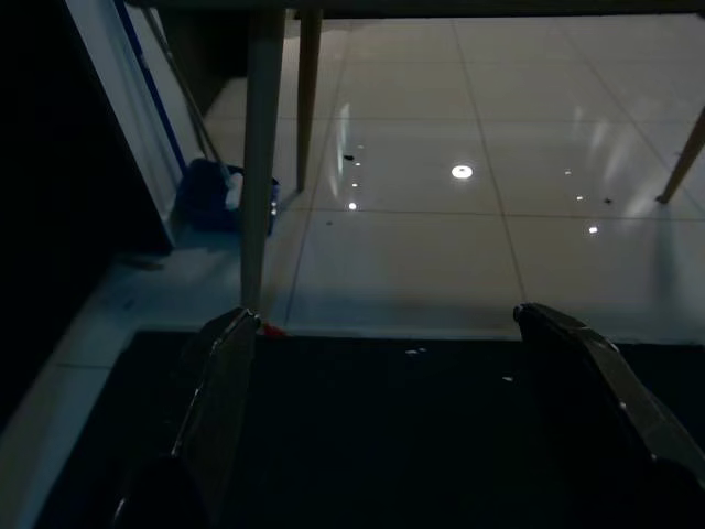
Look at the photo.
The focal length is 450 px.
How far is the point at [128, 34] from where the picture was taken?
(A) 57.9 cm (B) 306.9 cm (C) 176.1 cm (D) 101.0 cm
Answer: (D)
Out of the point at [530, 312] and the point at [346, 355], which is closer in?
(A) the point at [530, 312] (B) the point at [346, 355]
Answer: (A)
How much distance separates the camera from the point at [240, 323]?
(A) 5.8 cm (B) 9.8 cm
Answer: (B)
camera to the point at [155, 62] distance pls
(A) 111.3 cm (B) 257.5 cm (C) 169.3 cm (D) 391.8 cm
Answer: (A)
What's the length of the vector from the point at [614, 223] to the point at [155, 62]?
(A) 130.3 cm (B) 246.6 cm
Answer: (A)
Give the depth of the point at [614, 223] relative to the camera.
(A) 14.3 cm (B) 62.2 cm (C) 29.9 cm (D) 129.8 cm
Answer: (D)
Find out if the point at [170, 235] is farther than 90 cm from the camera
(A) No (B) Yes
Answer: (B)
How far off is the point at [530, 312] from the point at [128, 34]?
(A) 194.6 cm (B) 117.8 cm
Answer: (B)
